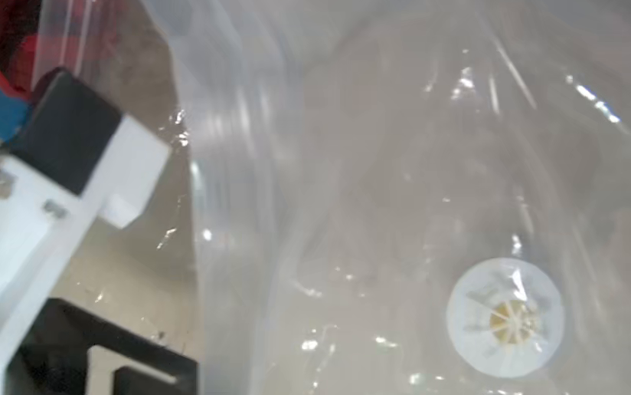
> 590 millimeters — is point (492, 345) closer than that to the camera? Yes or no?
Yes
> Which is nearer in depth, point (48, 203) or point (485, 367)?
Point (48, 203)
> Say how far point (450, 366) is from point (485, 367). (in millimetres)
16 millimeters
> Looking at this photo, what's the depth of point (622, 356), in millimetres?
293 millimeters
